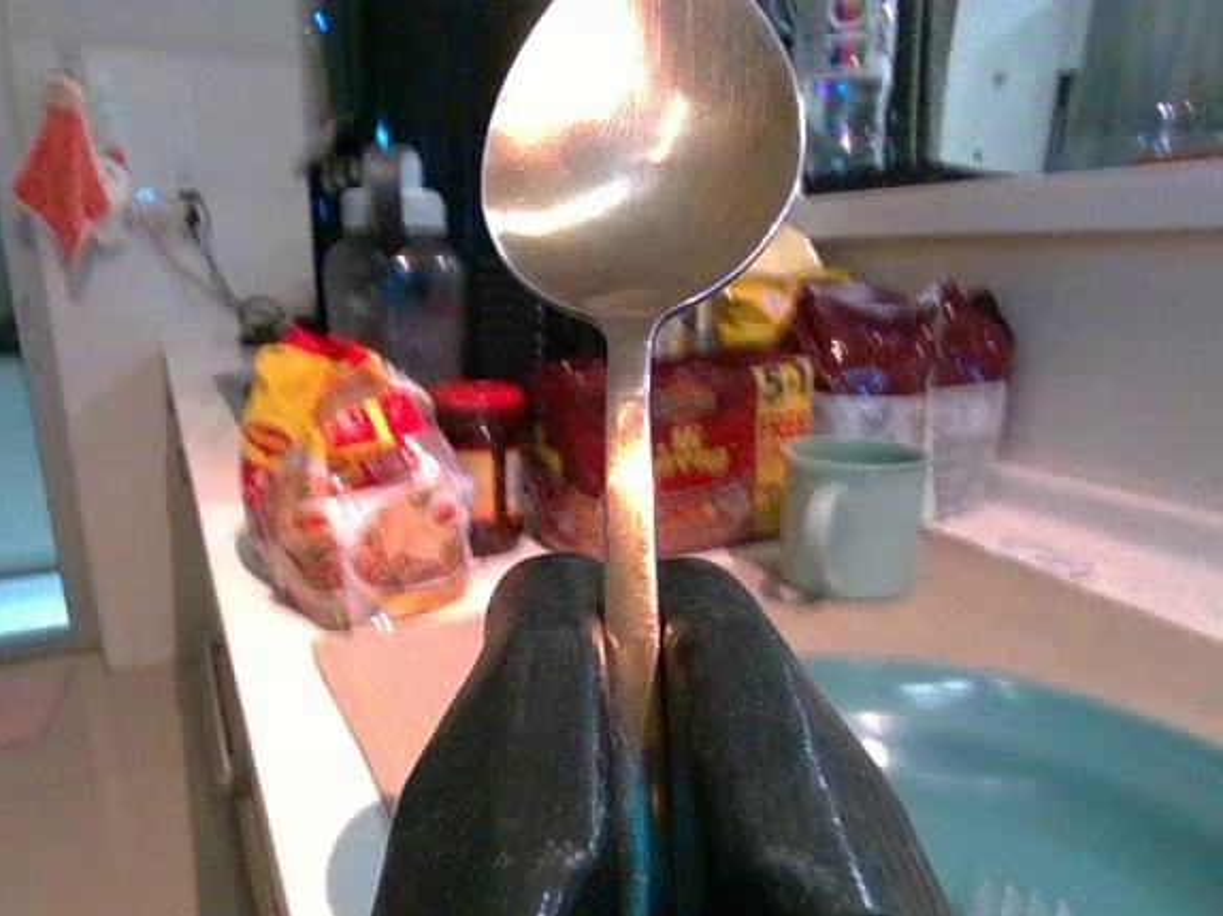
Q: The pale green mug: how wide? A rough figure will do.
A: 7 centimeters
Q: What depth would a depth sensor at the camera report for the spoon? A rough figure will do.
A: 13 centimeters
